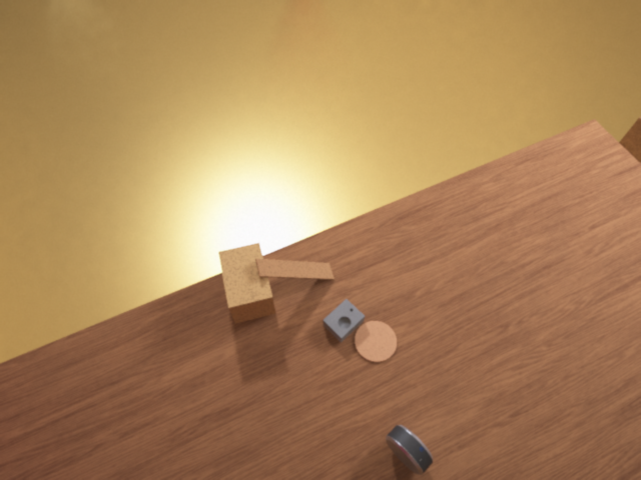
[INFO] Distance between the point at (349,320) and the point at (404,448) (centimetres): 27.2
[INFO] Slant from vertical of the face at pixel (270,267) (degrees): 58
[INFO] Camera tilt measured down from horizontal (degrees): 60
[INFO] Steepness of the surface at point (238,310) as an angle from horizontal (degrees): 89
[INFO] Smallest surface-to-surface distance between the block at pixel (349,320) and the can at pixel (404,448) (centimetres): 19.2
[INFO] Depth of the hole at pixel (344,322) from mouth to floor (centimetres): 0.8
